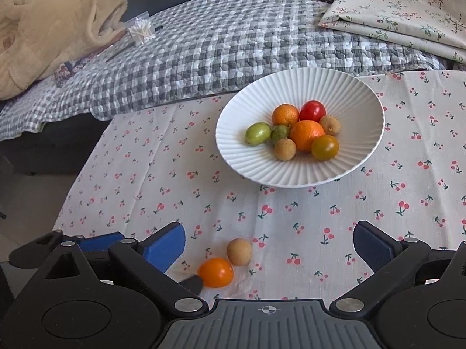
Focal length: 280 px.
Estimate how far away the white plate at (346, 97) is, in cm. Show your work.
True span ≈ 21.0 cm
Opposite edges: (216, 140), (383, 115)
Span in the image = √((383 − 216)² + (140 − 115)²) = 169 px
Depth = focal length × true span / span in the image = 280 × 21.0 / 169 = 34.8 cm
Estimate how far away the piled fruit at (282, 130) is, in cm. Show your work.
True span ≈ 11.6 cm
Opposite edges: (246, 131), (339, 130)
Span in the image = √((339 − 246)² + (131 − 130)²) = 93 px
Depth = focal length × true span / span in the image = 280 × 11.6 / 93 = 34.9 cm
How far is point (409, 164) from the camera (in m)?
0.303
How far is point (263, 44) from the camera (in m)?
0.466
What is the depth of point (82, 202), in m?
0.399
